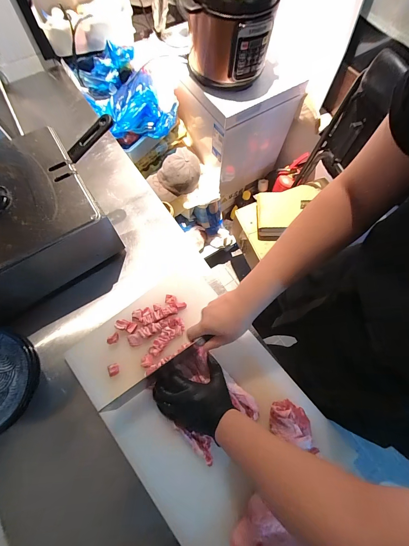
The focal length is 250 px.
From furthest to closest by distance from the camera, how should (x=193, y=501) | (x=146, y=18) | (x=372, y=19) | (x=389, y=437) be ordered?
1. (x=146, y=18)
2. (x=372, y=19)
3. (x=193, y=501)
4. (x=389, y=437)

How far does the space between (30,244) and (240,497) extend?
23.53 inches

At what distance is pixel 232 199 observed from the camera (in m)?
1.305

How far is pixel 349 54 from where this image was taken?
830 millimetres

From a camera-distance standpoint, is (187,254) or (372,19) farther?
(187,254)

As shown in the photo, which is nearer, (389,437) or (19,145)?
(389,437)

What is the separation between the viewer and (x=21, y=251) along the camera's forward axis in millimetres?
460

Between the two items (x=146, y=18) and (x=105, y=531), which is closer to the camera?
(x=105, y=531)

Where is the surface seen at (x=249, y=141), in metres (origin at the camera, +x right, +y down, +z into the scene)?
(0.208, -0.603, 1.147)

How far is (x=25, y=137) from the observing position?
53.3 centimetres

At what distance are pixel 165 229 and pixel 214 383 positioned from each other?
0.725m

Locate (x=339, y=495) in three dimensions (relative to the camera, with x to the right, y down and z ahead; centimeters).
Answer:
(13.6, 22.4, 25.3)

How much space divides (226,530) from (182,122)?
1.244 metres

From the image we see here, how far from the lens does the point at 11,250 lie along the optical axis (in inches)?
18.00

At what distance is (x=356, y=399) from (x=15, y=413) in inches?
22.98

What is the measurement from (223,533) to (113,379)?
0.331m

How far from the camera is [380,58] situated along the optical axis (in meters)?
0.656

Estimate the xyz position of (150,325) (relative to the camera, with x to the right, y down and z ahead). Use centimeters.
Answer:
(-11.8, 11.3, 54.5)

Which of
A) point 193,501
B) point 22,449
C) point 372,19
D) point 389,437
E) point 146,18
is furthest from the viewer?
point 146,18

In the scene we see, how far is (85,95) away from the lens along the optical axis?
0.874 m

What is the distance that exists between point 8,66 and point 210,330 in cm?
103.1

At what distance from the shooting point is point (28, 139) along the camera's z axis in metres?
0.529

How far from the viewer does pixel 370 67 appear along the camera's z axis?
0.675m
